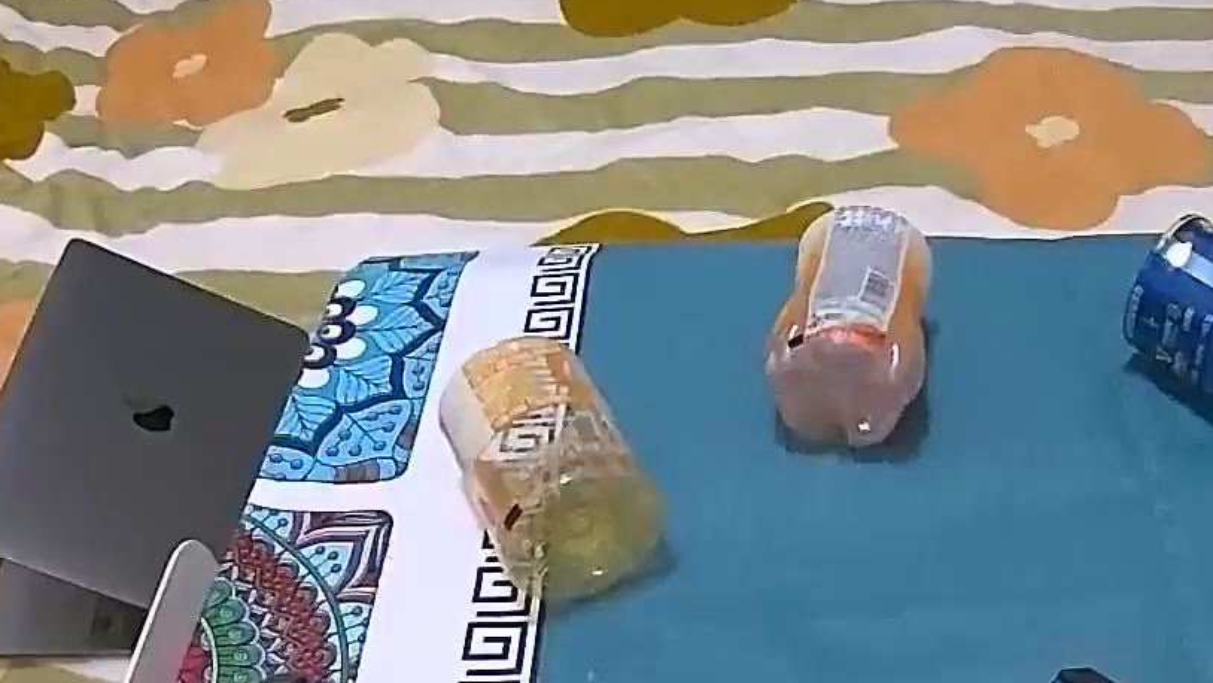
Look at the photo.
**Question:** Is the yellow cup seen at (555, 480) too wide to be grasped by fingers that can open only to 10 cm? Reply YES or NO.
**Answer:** NO

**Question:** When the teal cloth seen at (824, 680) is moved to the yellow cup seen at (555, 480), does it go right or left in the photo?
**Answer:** Left

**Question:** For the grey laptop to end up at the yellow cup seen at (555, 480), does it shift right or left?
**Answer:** Right

